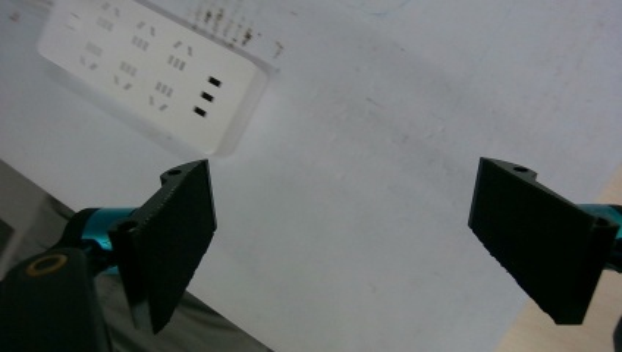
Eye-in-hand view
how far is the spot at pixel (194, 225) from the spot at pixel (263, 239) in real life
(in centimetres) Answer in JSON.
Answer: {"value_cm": 20.6}
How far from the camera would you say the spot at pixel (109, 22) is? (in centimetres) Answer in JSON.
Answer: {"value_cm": 28.7}
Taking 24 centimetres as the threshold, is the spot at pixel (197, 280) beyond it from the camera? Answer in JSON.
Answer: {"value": true}
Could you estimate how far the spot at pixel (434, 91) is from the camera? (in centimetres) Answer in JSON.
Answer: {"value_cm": 25.7}
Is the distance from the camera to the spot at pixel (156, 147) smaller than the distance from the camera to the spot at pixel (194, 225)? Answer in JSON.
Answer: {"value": false}
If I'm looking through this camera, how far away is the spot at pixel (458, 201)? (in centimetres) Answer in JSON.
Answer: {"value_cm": 25.5}
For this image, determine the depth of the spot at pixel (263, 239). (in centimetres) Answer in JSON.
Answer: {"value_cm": 29.0}
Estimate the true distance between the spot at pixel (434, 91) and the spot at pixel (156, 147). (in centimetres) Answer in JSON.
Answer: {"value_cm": 26.0}
